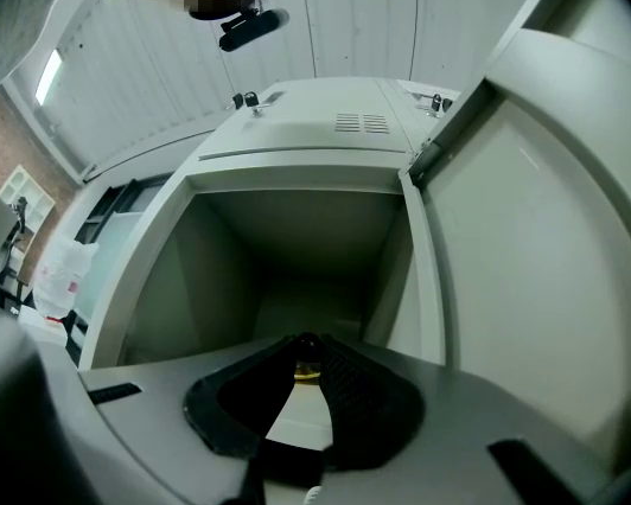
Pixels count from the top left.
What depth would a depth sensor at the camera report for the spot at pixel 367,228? ~26.6 centimeters.
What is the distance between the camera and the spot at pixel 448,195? ~10.8 centimeters.
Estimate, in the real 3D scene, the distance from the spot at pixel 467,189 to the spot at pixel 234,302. ~42.0 centimeters.
